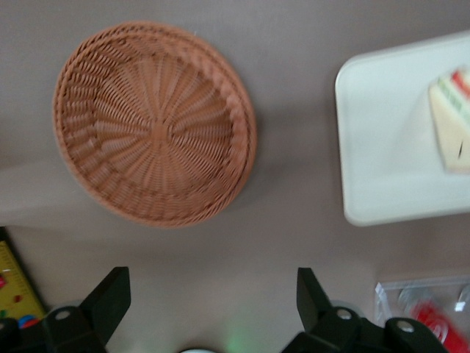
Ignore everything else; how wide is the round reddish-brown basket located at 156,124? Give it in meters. It measures about 0.287 meters.
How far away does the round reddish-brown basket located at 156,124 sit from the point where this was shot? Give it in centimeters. Its depth is about 44.0 centimeters.
